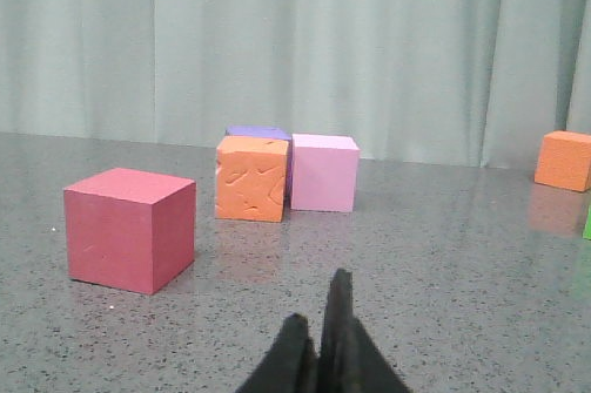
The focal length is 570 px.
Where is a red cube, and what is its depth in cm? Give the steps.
Location: (131, 217)
Edges: (66, 227), (193, 233)
Size in the image = √((193 − 66)² + (233 − 227)²) = 127 px
Physical size ≈ 7.9 cm
Depth = focal length × physical size / size in the image = 570 × 7.9 / 127 = 35.5 cm
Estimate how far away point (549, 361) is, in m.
0.323
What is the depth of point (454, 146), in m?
0.785
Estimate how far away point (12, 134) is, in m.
0.762
